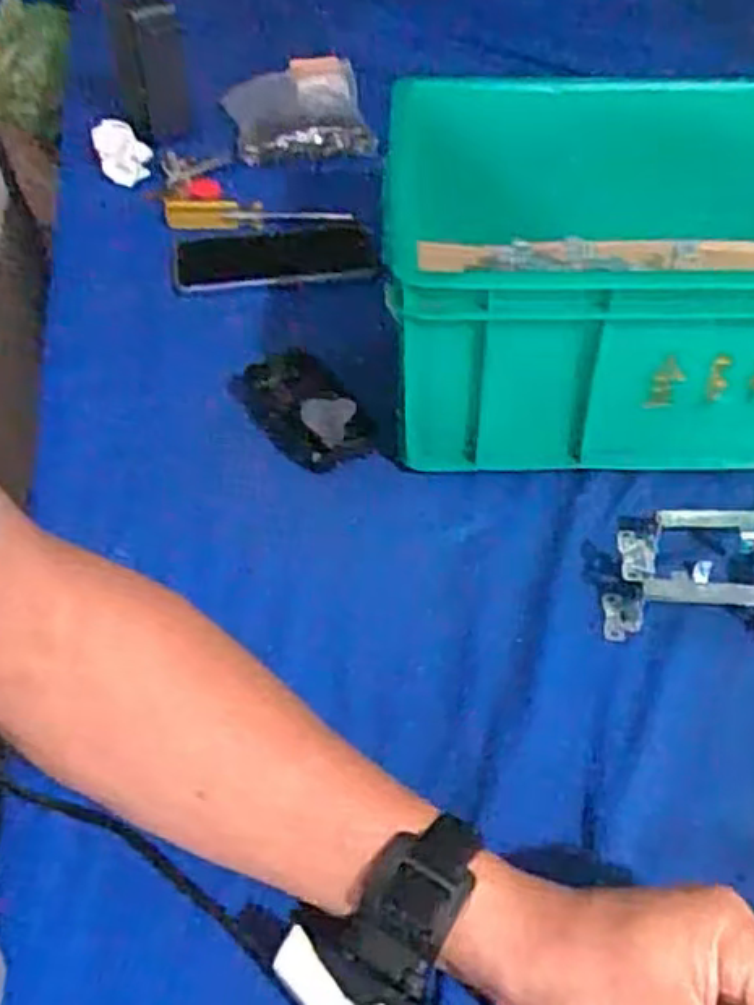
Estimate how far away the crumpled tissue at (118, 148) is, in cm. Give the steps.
Edge pixels: (94, 125), (145, 180)
True size ≈ 7.1 cm
Apparent size = √((145 − 94)² + (180 − 125)²) = 75 px
Focal length ≈ 970 px
Depth = focal length × true size / apparent size = 970 × 7.1 / 75 = 91.8 cm
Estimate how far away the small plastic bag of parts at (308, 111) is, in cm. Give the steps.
Edge pixels: (223, 108), (361, 109)
True size ≈ 14.4 cm
Apparent size = √((361 − 223)² + (109 − 108)²) = 138 px
Depth = focal length × true size / apparent size = 970 × 14.4 / 138 = 101.2 cm
